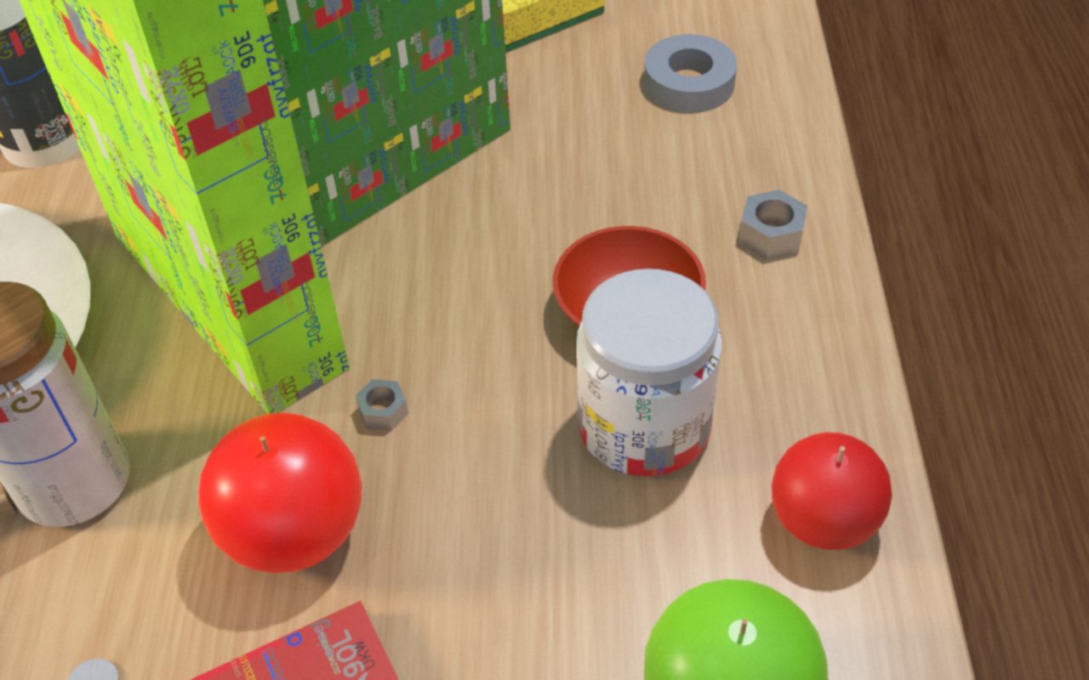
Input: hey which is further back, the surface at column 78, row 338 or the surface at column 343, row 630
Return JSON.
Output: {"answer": "surface at column 78, row 338"}
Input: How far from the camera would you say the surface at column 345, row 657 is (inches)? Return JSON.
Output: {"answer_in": 24.5}
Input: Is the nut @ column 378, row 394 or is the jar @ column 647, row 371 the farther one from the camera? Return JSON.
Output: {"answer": "nut"}
